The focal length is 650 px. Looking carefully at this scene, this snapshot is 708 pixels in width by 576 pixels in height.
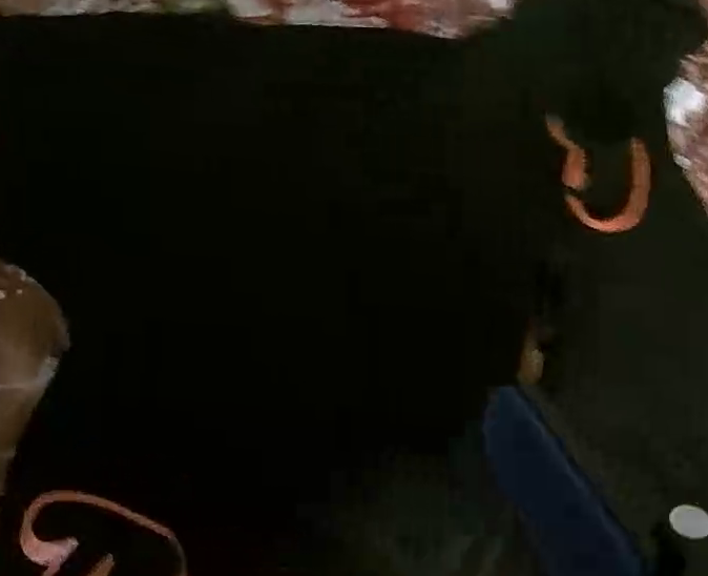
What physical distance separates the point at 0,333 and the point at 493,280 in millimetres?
346

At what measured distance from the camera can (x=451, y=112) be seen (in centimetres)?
49.5

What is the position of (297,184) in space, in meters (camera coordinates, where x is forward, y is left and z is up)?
(0.450, 0.039, 0.073)

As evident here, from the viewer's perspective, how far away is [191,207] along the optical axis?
0.42m

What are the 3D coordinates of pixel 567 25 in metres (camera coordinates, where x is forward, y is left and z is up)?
(0.546, -0.209, 0.234)

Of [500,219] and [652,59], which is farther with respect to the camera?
[652,59]

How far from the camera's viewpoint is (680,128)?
0.61m

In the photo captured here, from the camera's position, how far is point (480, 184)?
48.6 cm

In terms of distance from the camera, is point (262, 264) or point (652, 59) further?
point (652, 59)

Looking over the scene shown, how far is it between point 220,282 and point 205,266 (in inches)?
0.57

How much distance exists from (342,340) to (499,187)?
173mm

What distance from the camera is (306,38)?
48.7 centimetres

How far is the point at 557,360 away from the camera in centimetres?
47.6

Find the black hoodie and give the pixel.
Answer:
(278,242)

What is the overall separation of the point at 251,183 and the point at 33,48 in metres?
0.20

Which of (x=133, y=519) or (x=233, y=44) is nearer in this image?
(x=133, y=519)

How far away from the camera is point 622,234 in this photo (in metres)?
0.51

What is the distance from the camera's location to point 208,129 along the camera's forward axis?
0.44 metres
